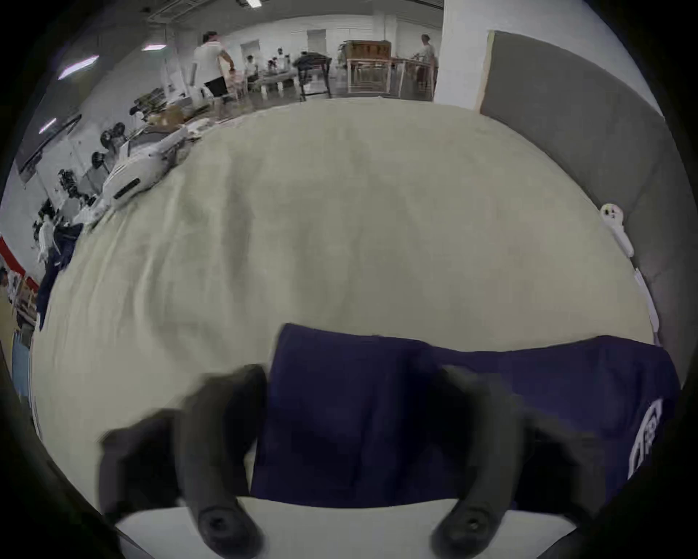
**Question:** Need depth of the spot at pixel 452,341 from the camera. Use inches.
**Answer:** 4.6 in

**Question:** Determine whether the spot at pixel 468,287 is positioned farther from the camera than the spot at pixel 360,218.
**Answer:** Nope

**Question:** Which is at less depth: the spot at pixel 305,161 or the spot at pixel 460,229?
**Answer:** The spot at pixel 460,229

**Question:** the depth at the spot at pixel 324,276? Use inches.
**Answer:** 5.7 in

**Question:** The spot at pixel 399,297 — depth? Use inches.
**Answer:** 5.3 in

